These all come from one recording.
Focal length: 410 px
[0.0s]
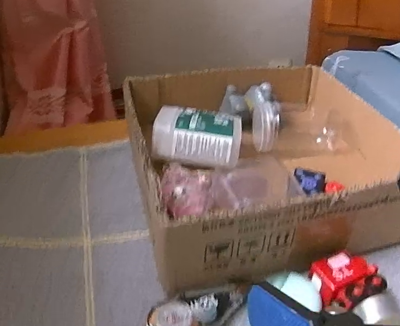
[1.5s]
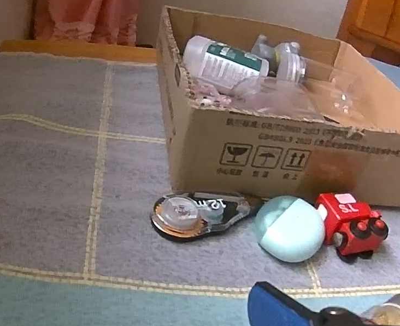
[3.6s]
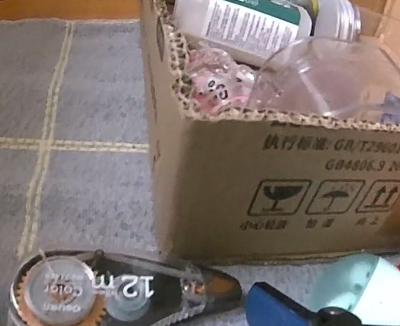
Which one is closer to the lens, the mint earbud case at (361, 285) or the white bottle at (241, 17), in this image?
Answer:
Looks like the mint earbud case.
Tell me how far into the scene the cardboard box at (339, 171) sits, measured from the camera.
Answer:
Estimated at 139 millimeters.
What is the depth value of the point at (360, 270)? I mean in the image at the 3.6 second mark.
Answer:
159 millimeters from the camera.
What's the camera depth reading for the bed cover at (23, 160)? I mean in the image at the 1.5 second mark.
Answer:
The camera is 289 millimeters from the bed cover at (23, 160).
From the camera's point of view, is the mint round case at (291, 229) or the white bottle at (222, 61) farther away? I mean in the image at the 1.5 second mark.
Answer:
The white bottle is the more distant one.
